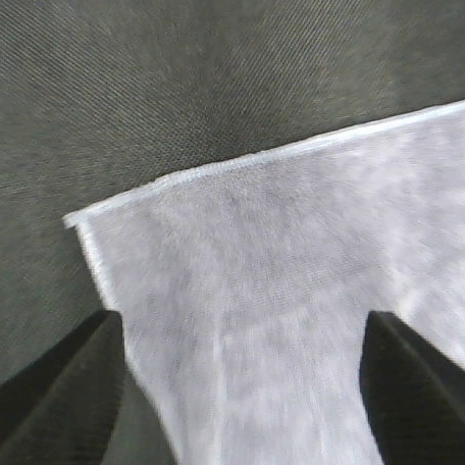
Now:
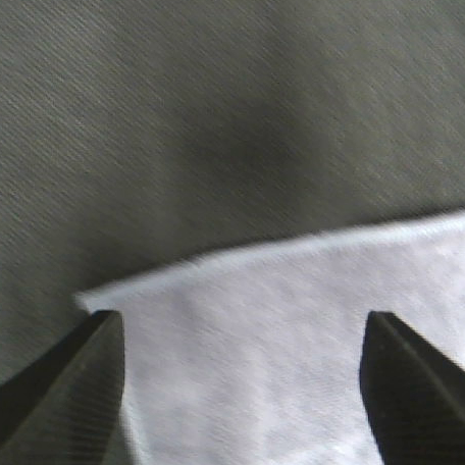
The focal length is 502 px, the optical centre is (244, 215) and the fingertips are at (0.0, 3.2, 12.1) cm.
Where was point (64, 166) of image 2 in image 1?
[44, 117]
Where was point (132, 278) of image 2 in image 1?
[106, 200]
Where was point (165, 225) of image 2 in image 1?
[130, 158]
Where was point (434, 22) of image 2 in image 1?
out of view
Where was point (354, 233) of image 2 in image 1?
[282, 147]
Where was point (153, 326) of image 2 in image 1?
[124, 233]
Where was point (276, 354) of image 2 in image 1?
[226, 247]
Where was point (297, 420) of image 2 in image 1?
[247, 300]
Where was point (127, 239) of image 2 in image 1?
[100, 170]
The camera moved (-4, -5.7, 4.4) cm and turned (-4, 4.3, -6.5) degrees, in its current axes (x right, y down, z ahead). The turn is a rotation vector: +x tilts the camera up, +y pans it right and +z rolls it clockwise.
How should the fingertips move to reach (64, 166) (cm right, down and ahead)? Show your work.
Same point in image 1: (44, 117)
Lens distortion: small
With the camera's turn undone = (44, 117) rotated by (4, -4.3, 6.5) degrees = (10, 51)
Parallax in y = 51 - 166 = -115 px
Pixels from centre = 51 - 215 = -164 px
Depth = (focal length * move down - pixels from centre * move ahead) / parallax = (502 * (-5.7) - (-164) * 4.4) / (-115) = (-2861.4 - (-721.6)) / (-115) = -2139.8 / (-115) = 18.6 cm
Right of the camera = (x - centre x) * depth / focal length = (64 - 244) * 18.6 / 502 = -6.7 cm
Down from the camera = (y - centre y) * depth / focal length = (166 - 215) * 18.6 / 502 = -1.8 cm
From the fingertips = (right, down, depth) - fingertips = (-6.7, -1.8, 18.6) - (0.0, 3.2, 12.1) = (-6.7, -5.0, 6.5) cm
Would the fingertips close on that exact spot? no
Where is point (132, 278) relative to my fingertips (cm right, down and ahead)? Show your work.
Same point in image 1: (106, 200)
Lens distortion: small
With the camera's turn undone = (106, 200) rotated by (4, -4.3, 6.5) degrees = (68, 146)
Parallax in y = 146 - 278 = -132 px
Pixels from centre = 146 - 215 = -69 px
Depth = (focal length * move down - pixels from centre * move ahead) / parallax = (502 * (-5.7) - (-69) * 4.4) / (-132) = (-2861.4 - (-303.6)) / (-132) = -2557.8 / (-132) = 19.4 cm
Right of the camera = (x - centre x) * depth / focal length = (132 - 244) * 19.4 / 502 = -4.3 cm
Down from the camera = (y - centre y) * depth / focal length = (278 - 215) * 19.4 / 502 = 2.4 cm
From the fingertips = (right, down, depth) - fingertips = (-4.3, 2.4, 19.4) - (0.0, 3.2, 12.1) = (-4.3, -0.8, 7.3) cm
Would the fingertips close on that exact spot? no
